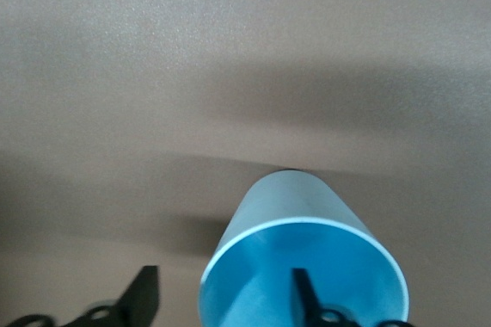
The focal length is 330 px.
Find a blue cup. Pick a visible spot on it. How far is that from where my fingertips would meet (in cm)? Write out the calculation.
Where the fingertips would meet: at (224, 294), depth ≈ 16.4 cm
Blue cup: at (251, 301), depth ≈ 16.8 cm
Forward = object depth - fingertip depth = 16.8 - 16.4 = 0.4 cm
Right of the fingertips ≈ 1.4 cm
Down from the fingertips ≈ 0.5 cm
Total distance = √(forward² + right² + down²) = √(0.4² + 1.4² + 0.5²) = 1.5 cm
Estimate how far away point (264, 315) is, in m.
0.16
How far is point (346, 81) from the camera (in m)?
0.17
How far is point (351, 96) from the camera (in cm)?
17.8
